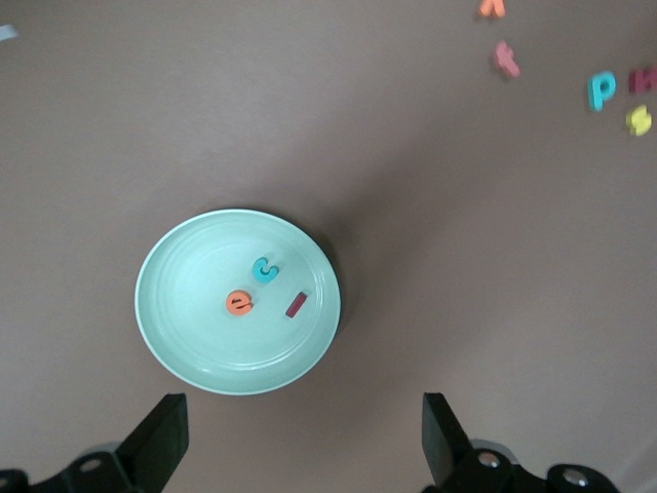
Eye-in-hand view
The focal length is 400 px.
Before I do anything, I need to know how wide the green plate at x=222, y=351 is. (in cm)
Looks like 19.6 cm.
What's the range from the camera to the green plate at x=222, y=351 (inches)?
The depth is 16.4 in.
